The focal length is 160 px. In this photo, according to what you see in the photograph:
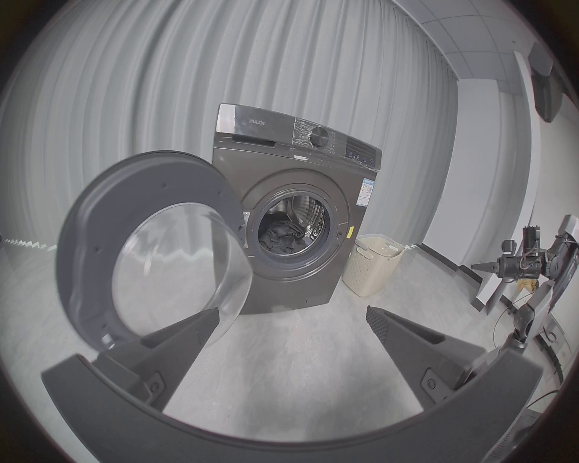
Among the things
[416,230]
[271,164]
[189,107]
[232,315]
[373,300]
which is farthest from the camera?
[416,230]

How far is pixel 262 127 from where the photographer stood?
370 mm

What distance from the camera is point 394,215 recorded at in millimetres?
1511

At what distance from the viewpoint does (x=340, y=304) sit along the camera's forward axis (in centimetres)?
86.7

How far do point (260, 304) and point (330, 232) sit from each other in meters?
0.454

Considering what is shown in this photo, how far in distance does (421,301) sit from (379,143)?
1.325 meters

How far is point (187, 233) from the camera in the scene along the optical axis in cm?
24.1

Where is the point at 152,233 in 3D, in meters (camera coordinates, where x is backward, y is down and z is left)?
(-0.179, 0.003, 0.193)

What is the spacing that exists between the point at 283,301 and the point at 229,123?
2.405 feet

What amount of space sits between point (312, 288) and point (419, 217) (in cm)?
194.4

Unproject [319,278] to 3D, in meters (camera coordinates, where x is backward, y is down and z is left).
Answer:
(-0.712, 0.222, -0.146)

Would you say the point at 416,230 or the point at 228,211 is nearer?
the point at 228,211

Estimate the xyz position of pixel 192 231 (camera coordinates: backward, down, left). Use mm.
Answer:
(-250, 0, 171)

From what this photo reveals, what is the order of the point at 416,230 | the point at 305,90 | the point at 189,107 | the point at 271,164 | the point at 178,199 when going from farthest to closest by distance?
the point at 416,230, the point at 305,90, the point at 189,107, the point at 271,164, the point at 178,199

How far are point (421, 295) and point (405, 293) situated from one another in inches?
7.27

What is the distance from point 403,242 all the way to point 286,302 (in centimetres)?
191.6

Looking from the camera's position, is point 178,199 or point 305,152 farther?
point 305,152

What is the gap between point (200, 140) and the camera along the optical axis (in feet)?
2.454

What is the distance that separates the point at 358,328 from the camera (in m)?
0.716

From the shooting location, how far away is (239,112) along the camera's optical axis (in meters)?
0.341

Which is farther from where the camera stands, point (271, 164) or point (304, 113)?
point (304, 113)

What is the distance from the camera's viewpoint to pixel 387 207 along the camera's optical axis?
142.7 centimetres

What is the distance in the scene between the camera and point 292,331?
66.7 centimetres
